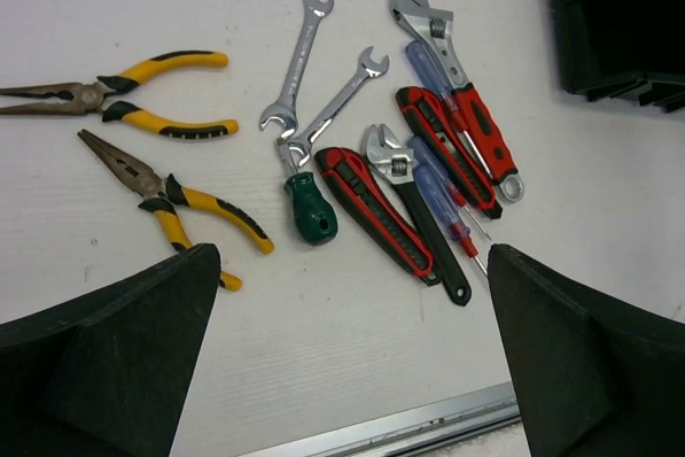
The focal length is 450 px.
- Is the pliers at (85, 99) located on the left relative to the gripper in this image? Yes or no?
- Yes.
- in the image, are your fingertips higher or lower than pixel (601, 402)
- Higher.
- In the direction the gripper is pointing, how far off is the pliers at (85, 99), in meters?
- 0.179 m.
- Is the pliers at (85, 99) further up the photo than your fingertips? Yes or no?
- Yes.
